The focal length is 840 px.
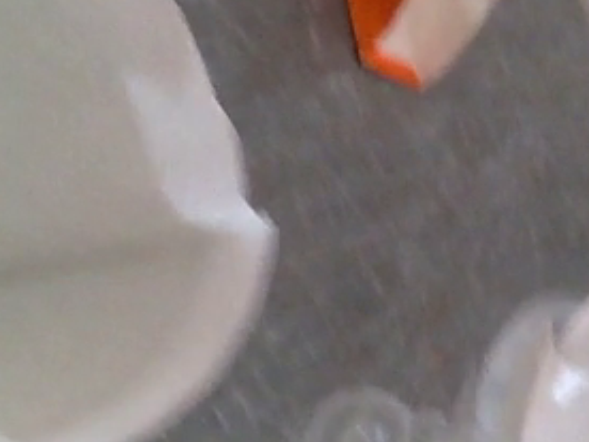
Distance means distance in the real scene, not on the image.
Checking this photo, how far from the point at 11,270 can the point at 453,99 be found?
0.419 meters

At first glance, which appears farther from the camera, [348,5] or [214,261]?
[348,5]

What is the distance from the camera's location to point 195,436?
0.333 m

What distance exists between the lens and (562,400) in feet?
0.515

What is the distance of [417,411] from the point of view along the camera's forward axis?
0.416 meters

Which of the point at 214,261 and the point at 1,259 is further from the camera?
the point at 1,259

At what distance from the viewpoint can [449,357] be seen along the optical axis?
446 mm

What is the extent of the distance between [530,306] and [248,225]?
39.6cm

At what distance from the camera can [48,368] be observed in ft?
0.487

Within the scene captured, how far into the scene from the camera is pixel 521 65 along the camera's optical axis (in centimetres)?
63.2

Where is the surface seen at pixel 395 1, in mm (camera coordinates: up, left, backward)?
(123, -57, -471)

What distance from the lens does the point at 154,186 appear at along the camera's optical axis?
0.157 m

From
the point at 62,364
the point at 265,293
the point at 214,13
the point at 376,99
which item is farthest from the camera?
the point at 376,99

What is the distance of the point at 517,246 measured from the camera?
0.530 metres

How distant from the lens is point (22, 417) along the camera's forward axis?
12.2 cm

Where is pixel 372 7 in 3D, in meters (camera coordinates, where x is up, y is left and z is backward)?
(0.124, -0.046, -0.491)

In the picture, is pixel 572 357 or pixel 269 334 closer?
pixel 572 357

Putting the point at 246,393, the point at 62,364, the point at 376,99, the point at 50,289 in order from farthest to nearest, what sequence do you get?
1. the point at 376,99
2. the point at 246,393
3. the point at 50,289
4. the point at 62,364

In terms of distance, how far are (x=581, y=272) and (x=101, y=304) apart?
0.471 m

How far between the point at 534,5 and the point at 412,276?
0.339 meters

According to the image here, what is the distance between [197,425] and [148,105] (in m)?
0.206

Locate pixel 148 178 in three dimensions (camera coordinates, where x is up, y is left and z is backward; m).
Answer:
(0.008, 0.027, -0.158)

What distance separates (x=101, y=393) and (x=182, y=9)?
322 millimetres
